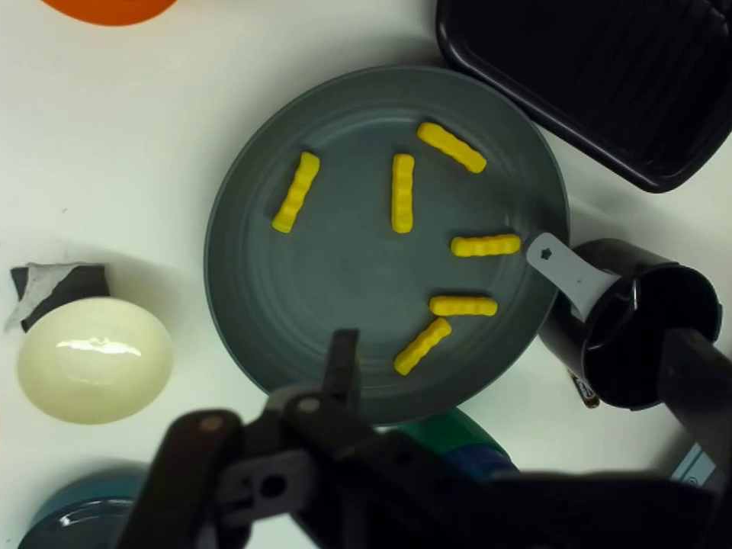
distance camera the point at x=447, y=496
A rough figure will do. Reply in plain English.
I'd estimate 8 cm.

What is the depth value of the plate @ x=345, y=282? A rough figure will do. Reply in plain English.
Roughly 40 cm from the viewpoint.

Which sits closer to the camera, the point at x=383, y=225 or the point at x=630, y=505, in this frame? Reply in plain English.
The point at x=630, y=505 is closest.

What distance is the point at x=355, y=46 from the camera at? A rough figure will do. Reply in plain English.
Roughly 35 cm.

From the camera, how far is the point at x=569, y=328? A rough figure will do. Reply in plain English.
I'd say 39 cm.

